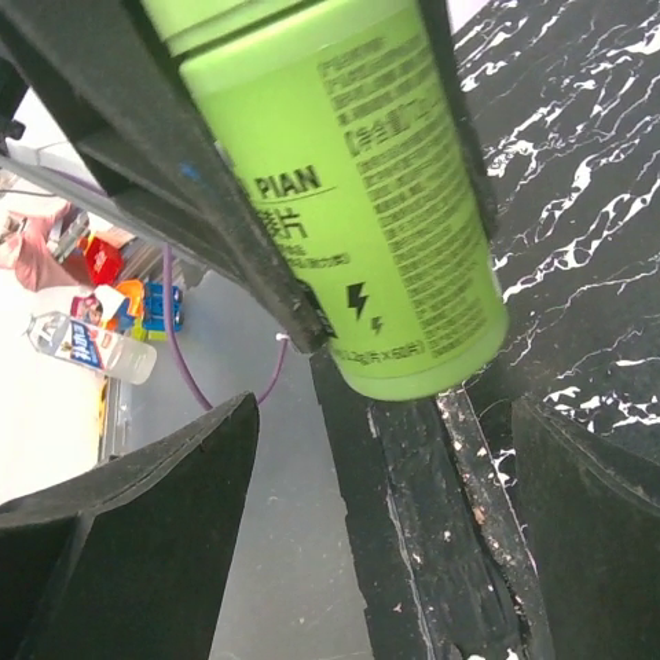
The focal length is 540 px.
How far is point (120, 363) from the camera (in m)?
0.814
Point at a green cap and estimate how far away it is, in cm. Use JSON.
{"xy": [187, 24], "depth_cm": 9.5}
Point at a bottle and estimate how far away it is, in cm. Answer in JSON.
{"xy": [319, 96], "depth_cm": 9.7}
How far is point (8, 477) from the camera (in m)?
2.030
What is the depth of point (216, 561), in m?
0.115
